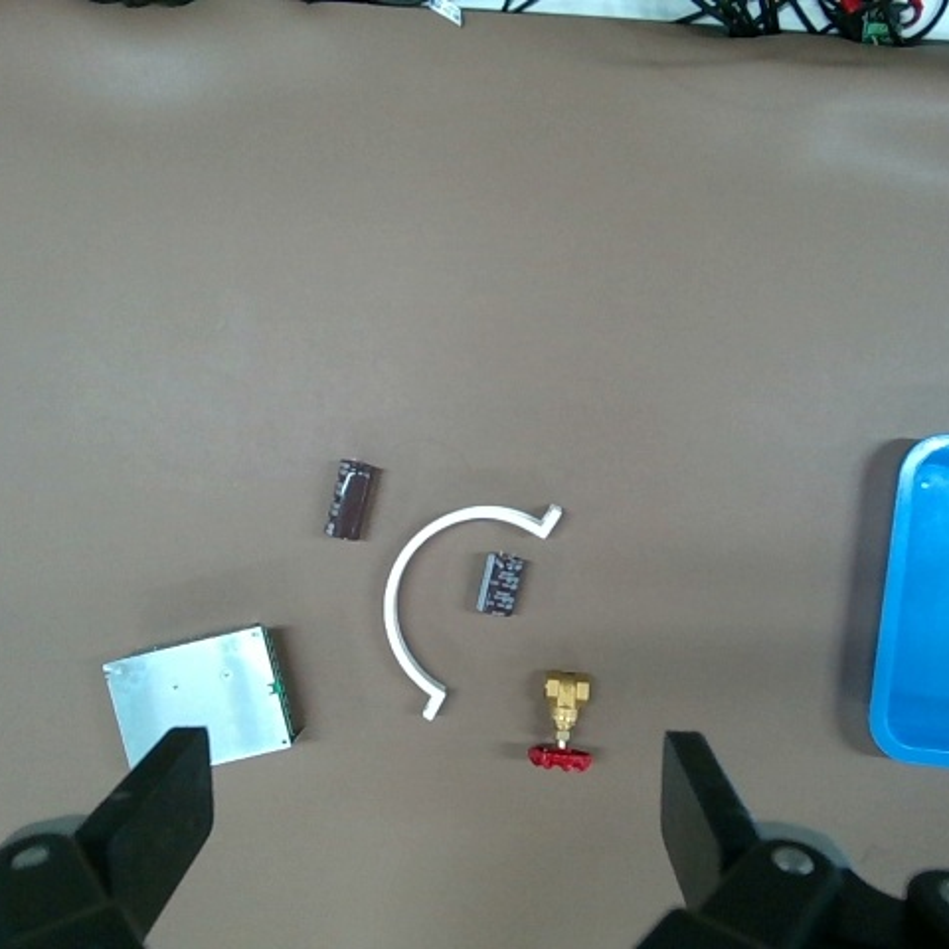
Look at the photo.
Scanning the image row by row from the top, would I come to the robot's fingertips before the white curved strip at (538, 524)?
No.
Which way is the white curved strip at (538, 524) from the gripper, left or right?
Easy: right.
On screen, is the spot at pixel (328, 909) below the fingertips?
Yes.
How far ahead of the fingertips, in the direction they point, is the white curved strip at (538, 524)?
44.5 centimetres in the pointing direction.
